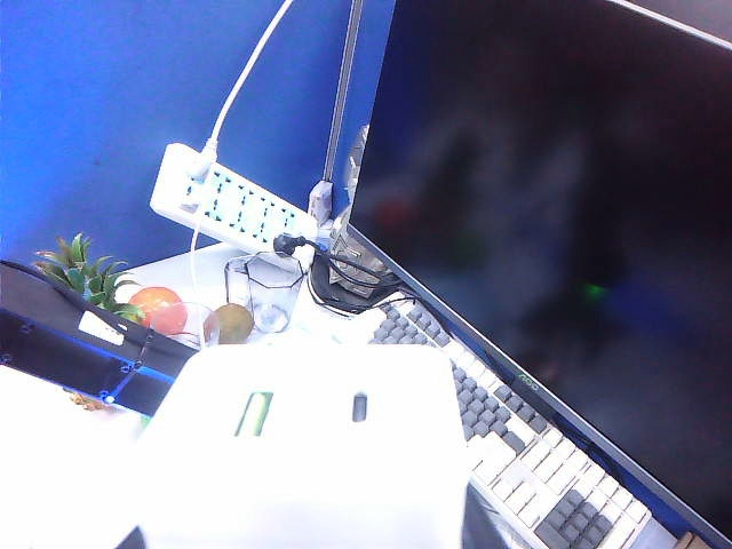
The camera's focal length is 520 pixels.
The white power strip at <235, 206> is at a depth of 76.3 centimetres.
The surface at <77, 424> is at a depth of 61.0 centimetres.
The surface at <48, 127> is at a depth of 60.9 centimetres.
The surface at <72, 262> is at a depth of 51.0 centimetres.
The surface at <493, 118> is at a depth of 47.6 centimetres.
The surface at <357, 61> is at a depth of 83.5 centimetres.
